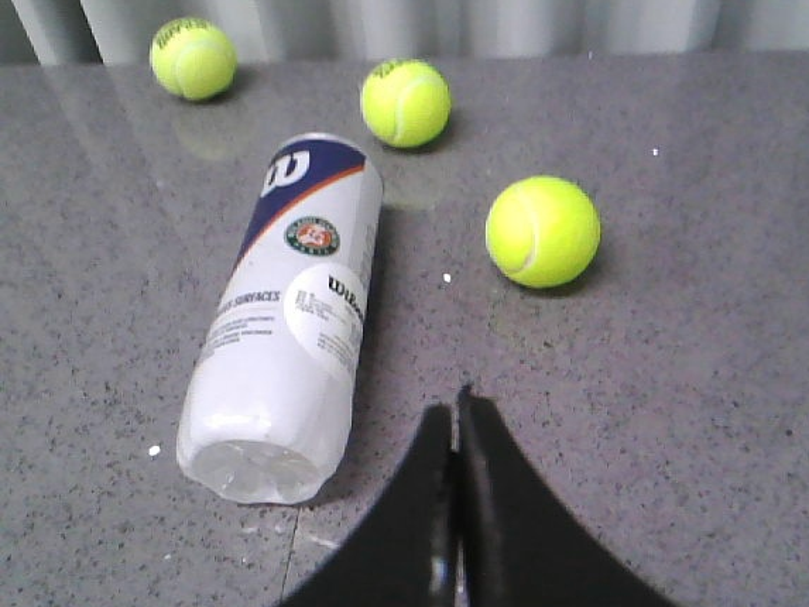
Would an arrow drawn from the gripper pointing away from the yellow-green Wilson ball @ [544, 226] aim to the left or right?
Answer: left
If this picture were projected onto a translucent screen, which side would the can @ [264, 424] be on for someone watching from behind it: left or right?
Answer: right
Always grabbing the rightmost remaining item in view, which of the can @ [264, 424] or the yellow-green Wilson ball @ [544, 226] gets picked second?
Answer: the can
